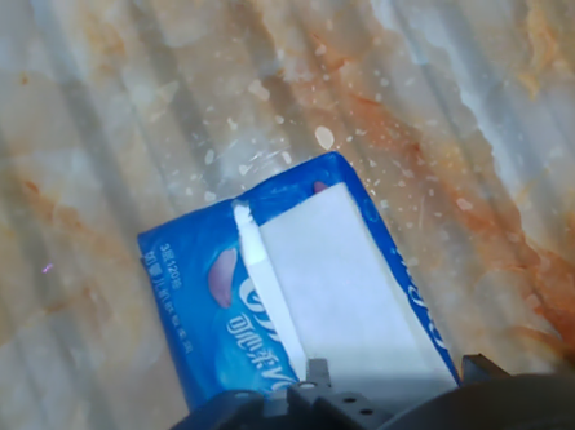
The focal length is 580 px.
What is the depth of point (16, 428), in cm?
26.4
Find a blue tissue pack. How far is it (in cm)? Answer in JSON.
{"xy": [228, 350], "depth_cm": 20.6}
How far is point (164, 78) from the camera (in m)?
0.284
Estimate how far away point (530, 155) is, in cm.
27.5
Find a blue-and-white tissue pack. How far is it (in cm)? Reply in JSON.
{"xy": [284, 288], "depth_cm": 20.9}
